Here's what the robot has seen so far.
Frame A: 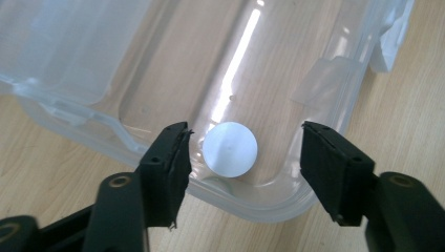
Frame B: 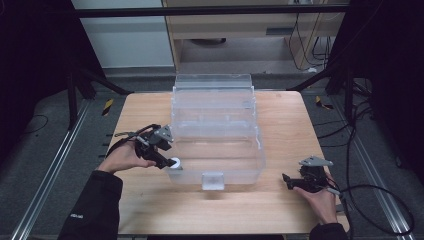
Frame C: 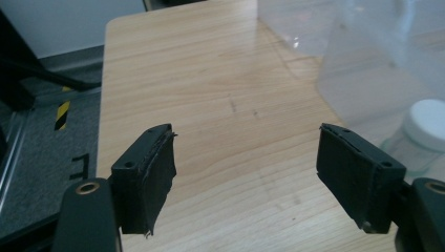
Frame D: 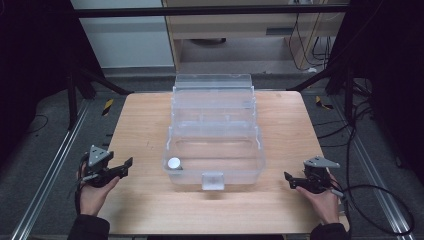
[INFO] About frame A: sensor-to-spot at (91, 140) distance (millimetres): 234
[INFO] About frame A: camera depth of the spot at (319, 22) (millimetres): 231
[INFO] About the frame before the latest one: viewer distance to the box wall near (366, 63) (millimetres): 187
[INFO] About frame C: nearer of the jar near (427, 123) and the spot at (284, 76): jar near (427, 123)
